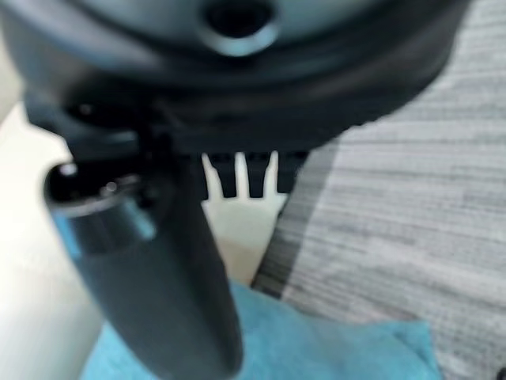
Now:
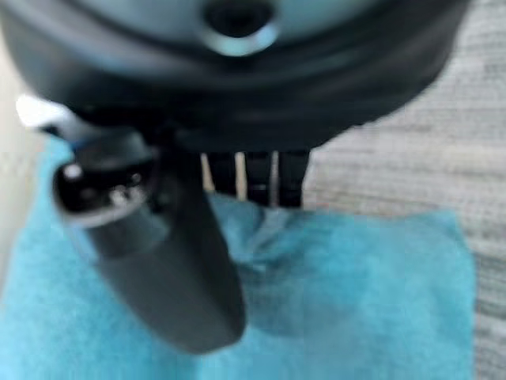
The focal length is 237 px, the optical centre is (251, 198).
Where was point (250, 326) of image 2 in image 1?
out of view
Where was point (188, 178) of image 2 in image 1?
on the gripper
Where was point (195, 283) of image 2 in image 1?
on the gripper
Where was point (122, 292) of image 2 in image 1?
on the gripper
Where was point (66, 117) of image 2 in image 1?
moved
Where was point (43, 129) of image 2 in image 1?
on the gripper
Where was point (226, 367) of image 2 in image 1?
out of view
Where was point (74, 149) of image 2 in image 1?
on the gripper
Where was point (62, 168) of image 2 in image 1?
on the gripper
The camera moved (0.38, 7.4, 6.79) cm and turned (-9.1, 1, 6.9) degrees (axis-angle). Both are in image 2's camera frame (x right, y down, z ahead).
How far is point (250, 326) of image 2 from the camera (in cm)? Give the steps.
In image 1: out of view, so can't triangulate
Estimated depth ≈ 10.5 cm
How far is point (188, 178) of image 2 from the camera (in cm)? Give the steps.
In image 1: it moves with the camera, so can't triangulate
Estimated depth ≈ 6.7 cm
